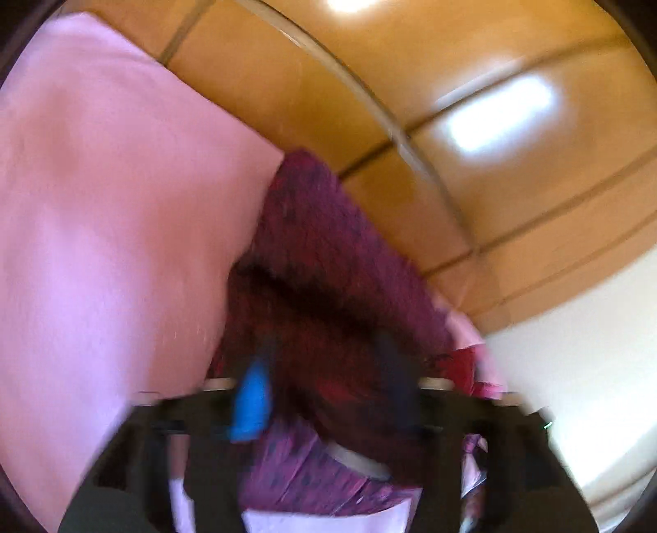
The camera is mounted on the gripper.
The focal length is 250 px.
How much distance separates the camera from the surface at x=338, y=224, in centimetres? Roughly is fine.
Estimated at 24 centimetres.
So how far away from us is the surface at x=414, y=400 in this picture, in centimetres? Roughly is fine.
Estimated at 8 centimetres.
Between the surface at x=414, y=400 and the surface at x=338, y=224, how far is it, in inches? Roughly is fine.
My estimate is 7 inches.
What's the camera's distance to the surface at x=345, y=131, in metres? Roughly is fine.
Looks like 0.36 metres.
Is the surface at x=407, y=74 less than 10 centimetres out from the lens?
no
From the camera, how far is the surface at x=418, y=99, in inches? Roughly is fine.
I'd estimate 12 inches.
